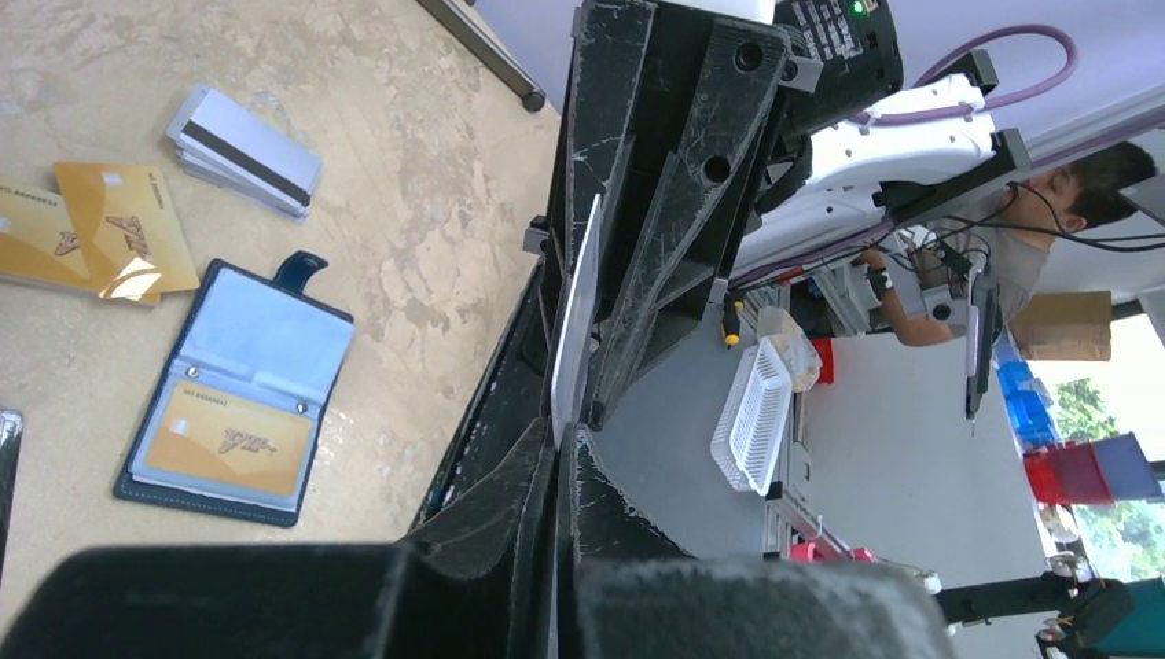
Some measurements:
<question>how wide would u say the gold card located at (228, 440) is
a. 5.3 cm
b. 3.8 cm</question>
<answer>a</answer>
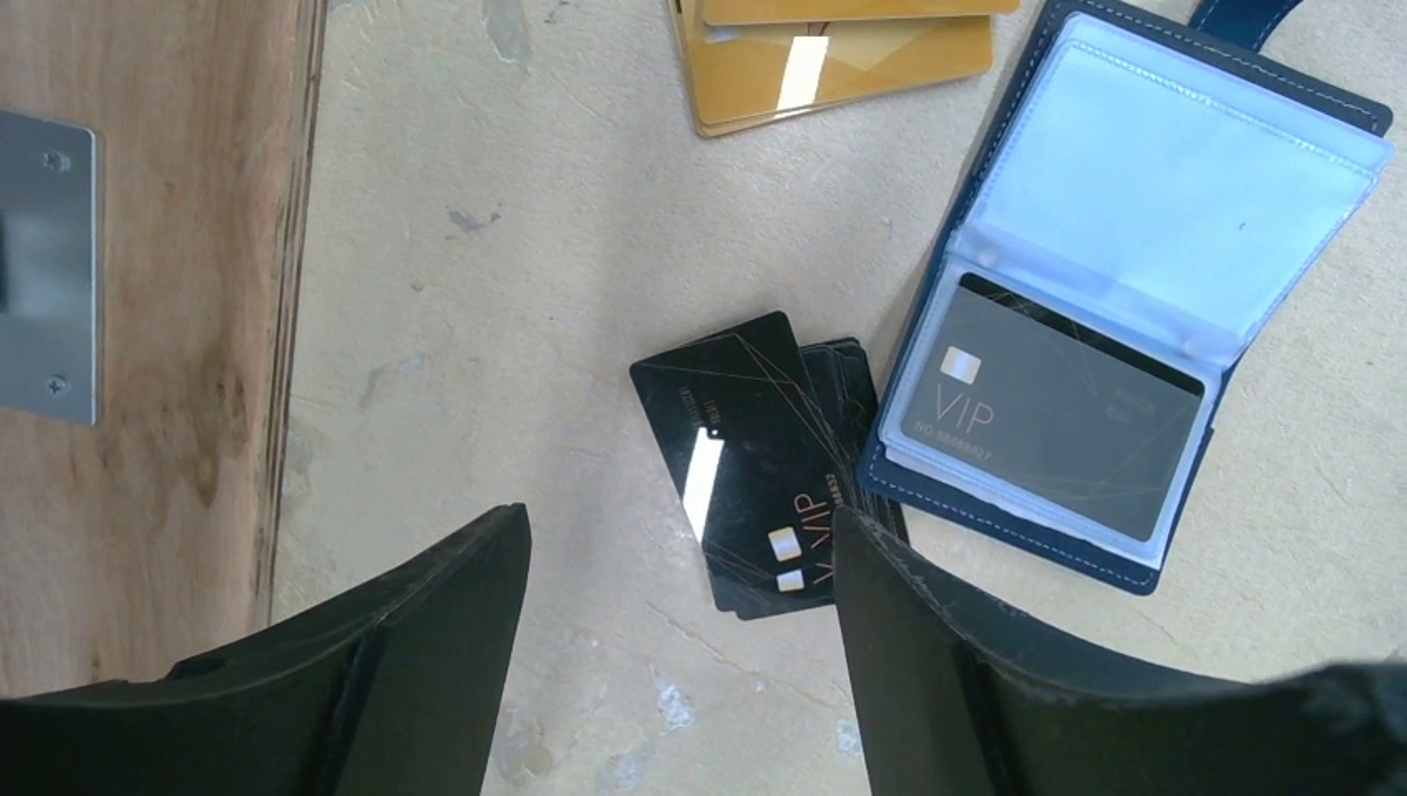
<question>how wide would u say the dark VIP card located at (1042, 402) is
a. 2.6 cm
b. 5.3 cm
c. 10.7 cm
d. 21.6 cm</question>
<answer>b</answer>
